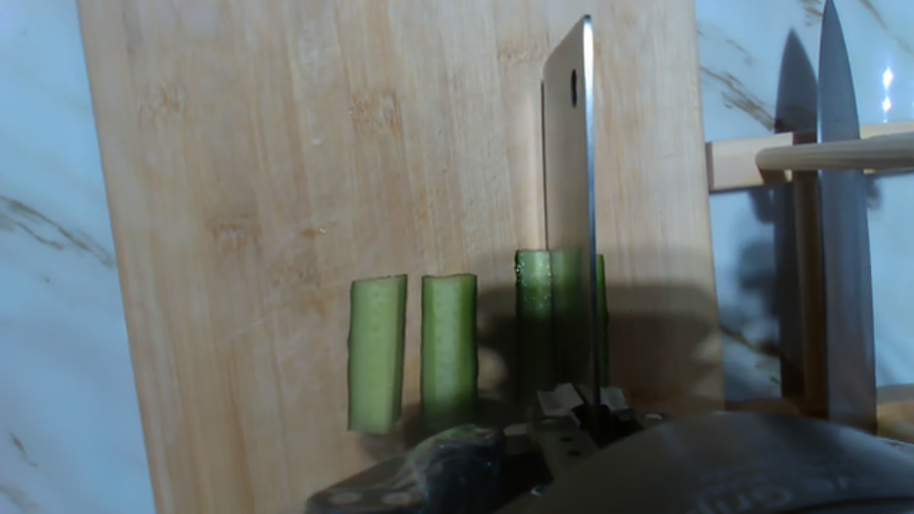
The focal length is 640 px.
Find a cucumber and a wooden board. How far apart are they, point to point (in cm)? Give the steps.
Cucumber: pixel (376, 293), depth ≈ 24.9 cm
Wooden board: pixel (319, 126), depth ≈ 25.2 cm
Gap in the image plane ≈ 6.9 cm
Depth gap = 25.2 - 24.9 = 0.3 cm
Total distance = √(gap in the image plane² + depth gap²) = √(6.9² + 0.3²) = 6.9 cm
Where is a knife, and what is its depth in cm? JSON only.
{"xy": [843, 183], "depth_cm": 23.8}
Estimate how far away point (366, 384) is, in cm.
25.1
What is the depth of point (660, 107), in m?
0.251
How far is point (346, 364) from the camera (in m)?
0.261
